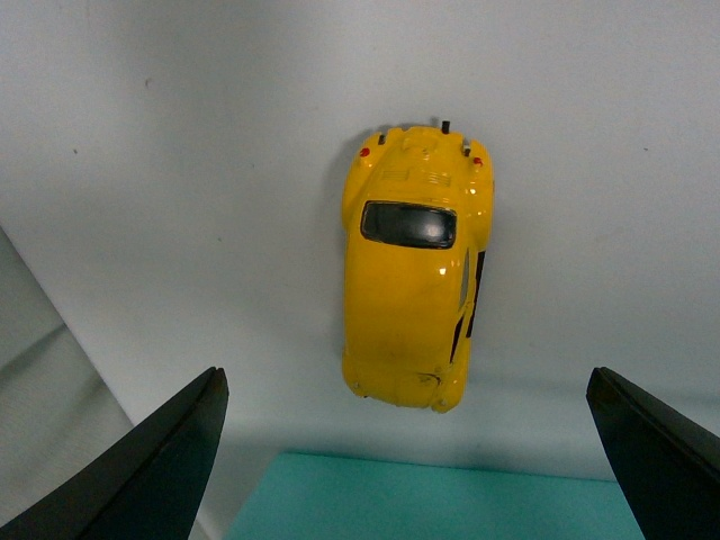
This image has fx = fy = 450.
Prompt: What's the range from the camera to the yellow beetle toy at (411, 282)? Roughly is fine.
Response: About 0.12 meters.

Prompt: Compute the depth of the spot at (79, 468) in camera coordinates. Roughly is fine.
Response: About 0.23 meters.

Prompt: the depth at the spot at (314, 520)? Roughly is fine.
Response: About 0.19 meters.

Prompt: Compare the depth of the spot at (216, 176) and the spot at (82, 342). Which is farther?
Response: The spot at (82, 342).

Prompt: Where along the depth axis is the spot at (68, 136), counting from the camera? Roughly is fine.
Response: About 0.17 meters.

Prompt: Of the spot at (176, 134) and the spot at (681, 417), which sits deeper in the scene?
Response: The spot at (176, 134).

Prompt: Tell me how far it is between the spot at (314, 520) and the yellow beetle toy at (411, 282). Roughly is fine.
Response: About 0.13 meters.

